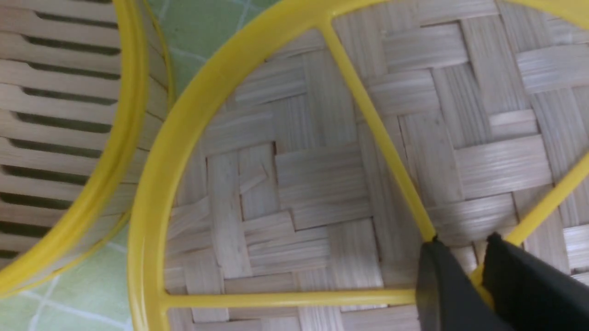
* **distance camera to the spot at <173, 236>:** 0.147 m
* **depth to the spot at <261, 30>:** 0.144 m
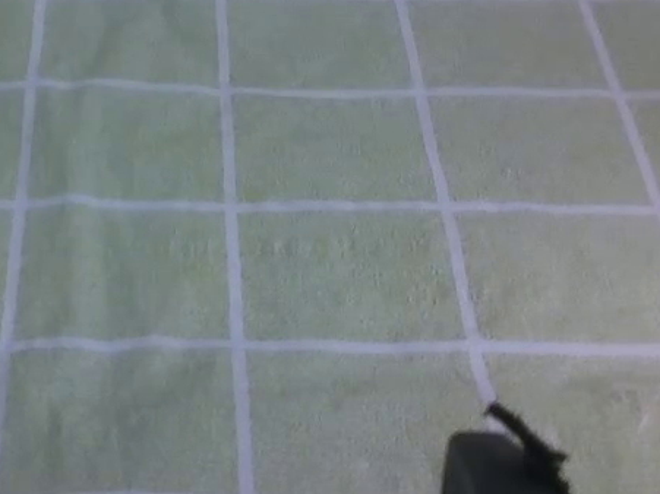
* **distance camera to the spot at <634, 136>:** 0.366 m
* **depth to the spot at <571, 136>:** 0.363 m
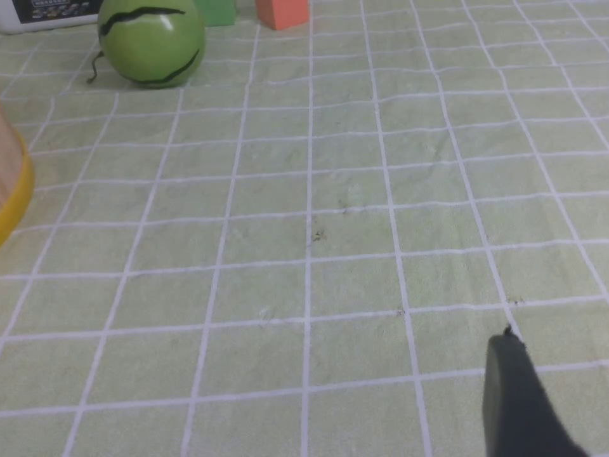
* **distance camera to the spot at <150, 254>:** 0.328 m
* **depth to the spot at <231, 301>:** 0.295 m
